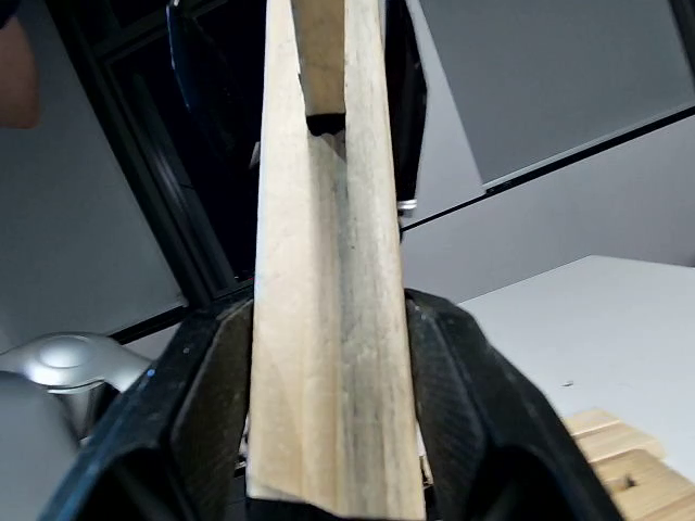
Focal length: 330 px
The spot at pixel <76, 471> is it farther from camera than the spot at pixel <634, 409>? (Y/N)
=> N
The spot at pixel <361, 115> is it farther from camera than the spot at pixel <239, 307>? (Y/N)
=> Y
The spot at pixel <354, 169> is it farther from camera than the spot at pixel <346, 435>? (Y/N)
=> Y
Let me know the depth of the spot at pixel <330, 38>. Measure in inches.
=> 3.4 in
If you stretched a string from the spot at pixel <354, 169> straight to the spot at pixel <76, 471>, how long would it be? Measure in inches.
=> 3.5 in
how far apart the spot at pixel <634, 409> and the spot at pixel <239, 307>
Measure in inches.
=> 18.6 in
